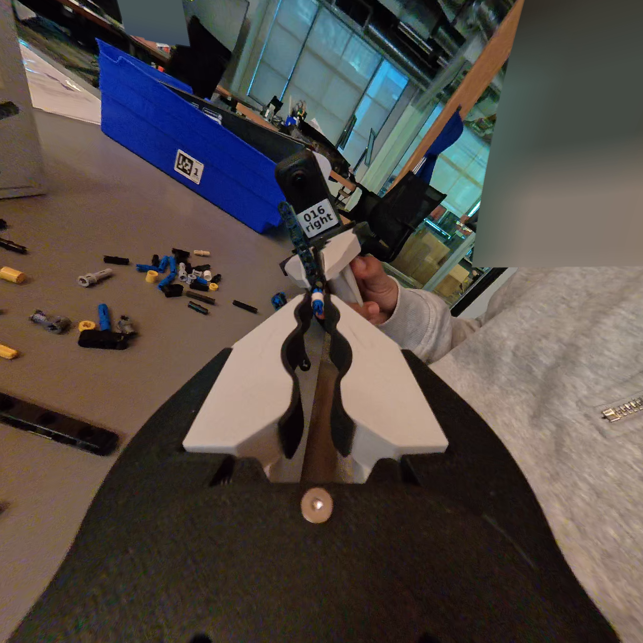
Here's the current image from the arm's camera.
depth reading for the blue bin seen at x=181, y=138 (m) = 0.37
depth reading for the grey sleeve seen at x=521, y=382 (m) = 0.21
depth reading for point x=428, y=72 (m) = 4.33
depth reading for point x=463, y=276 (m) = 4.33
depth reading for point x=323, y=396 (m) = 0.24
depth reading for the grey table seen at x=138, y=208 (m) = 0.29
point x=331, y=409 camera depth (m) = 0.23
